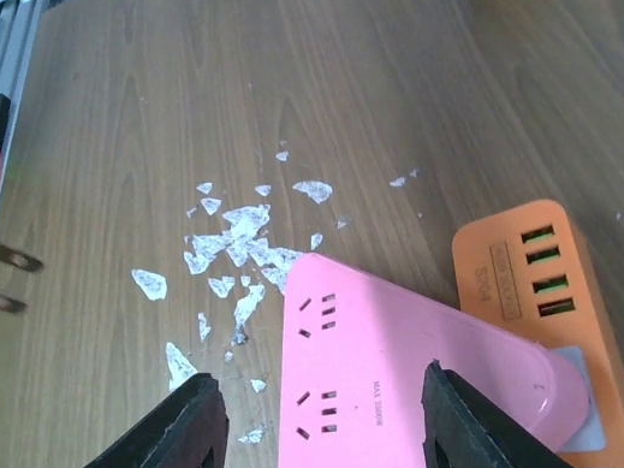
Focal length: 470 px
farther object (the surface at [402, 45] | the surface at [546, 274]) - The surface at [402, 45]
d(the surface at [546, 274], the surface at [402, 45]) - 0.209 m
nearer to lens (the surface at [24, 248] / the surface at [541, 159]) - The surface at [541, 159]
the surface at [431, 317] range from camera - 0.169 m
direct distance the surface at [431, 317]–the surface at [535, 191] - 0.113 m
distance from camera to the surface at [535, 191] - 0.238 m
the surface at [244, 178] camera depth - 0.316 m
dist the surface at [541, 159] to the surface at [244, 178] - 0.181 m
